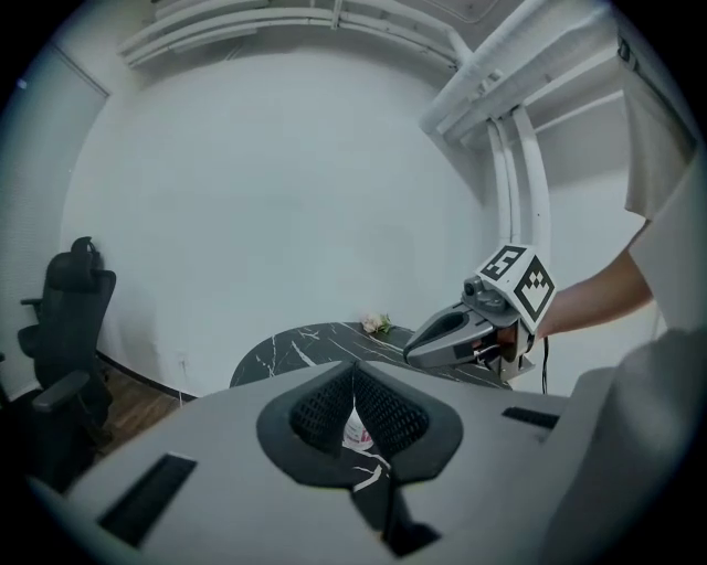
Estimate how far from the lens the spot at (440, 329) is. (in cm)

23

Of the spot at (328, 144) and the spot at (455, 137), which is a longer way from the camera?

spot at (455, 137)

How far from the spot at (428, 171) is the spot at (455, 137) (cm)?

44

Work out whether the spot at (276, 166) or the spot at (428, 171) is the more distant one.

spot at (428, 171)

